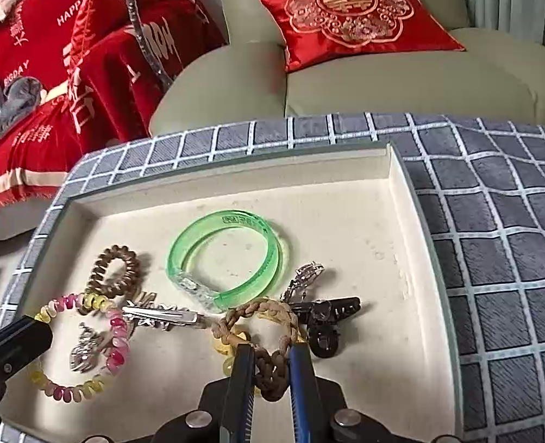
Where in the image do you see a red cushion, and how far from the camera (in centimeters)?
(349, 12), 64.4 centimeters

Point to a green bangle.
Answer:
(224, 262)

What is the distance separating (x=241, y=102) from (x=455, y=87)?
14.91 inches

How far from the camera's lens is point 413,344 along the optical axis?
161mm

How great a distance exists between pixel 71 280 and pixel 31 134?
0.894 metres

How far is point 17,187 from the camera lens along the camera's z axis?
0.826 m

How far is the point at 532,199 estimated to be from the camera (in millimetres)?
209

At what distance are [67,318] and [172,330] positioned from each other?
0.102 meters

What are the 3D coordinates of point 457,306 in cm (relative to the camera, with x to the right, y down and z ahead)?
(11.0, 4.6, 17.1)

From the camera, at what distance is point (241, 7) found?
863 mm

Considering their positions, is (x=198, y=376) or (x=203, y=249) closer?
(x=198, y=376)

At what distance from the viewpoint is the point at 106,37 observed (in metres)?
0.692

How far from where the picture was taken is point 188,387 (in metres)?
0.168

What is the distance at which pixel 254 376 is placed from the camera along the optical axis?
0.105m

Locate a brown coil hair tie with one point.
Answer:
(113,270)

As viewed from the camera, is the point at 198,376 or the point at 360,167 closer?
the point at 198,376

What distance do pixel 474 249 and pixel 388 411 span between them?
0.397ft

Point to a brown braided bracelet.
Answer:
(270, 373)

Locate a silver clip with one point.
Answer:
(164, 316)

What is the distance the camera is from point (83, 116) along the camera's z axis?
27.11 inches

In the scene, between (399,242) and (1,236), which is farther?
(1,236)

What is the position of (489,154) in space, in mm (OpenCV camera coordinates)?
(190, -66, 247)
